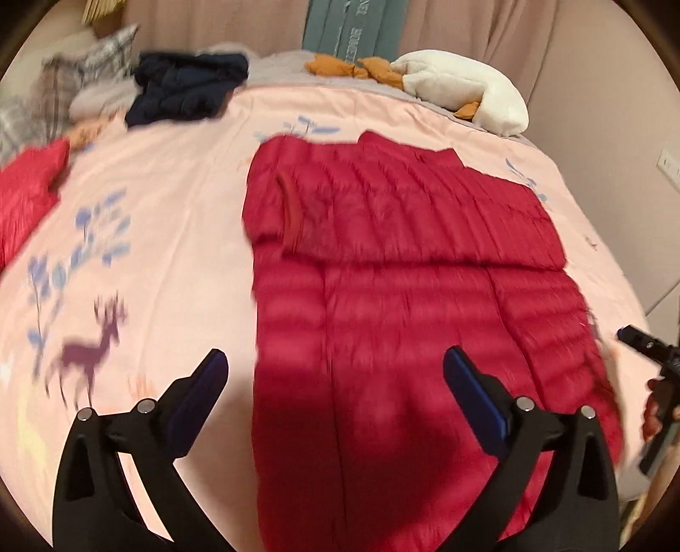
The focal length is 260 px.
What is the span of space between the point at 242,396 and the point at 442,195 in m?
0.259

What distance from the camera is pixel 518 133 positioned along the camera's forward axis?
2.048ft

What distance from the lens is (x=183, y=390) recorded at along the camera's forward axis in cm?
7.4

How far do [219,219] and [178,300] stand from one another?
0.107 metres

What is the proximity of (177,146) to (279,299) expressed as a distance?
1.286ft

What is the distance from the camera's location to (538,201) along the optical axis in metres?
0.325

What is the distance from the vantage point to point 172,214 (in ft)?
0.836

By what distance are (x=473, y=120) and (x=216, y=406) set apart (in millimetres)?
868

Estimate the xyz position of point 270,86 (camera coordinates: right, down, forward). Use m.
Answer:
(-0.155, -0.445, 0.482)

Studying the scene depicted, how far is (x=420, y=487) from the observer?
10.5cm

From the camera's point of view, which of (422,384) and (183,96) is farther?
(183,96)

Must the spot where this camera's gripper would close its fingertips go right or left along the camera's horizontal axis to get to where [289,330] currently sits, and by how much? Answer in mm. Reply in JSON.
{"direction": "left", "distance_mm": 31}

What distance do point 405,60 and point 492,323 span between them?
2.686ft

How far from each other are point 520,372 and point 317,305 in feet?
0.557

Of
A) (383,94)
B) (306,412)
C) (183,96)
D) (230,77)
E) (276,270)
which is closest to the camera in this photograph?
(306,412)

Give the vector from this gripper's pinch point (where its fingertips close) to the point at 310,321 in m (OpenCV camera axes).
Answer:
(-0.017, -0.004, 0.045)

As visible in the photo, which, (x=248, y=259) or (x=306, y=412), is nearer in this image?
(x=306, y=412)

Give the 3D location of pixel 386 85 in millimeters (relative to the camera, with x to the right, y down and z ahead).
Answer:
(154, -592, 643)

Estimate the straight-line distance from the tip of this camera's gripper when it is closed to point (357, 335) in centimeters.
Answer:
4.6

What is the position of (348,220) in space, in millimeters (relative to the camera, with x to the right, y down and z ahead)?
(10, -47, 218)

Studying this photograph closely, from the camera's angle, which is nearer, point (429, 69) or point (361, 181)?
point (361, 181)

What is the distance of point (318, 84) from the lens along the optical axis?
506 millimetres

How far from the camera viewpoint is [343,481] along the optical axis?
11.0 cm

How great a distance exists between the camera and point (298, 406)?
14.1cm

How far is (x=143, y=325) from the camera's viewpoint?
0.168 meters

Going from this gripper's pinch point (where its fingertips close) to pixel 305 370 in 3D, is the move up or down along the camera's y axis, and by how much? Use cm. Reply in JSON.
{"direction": "down", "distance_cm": 2.5}

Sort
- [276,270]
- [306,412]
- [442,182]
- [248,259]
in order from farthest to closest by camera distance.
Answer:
[442,182], [248,259], [276,270], [306,412]
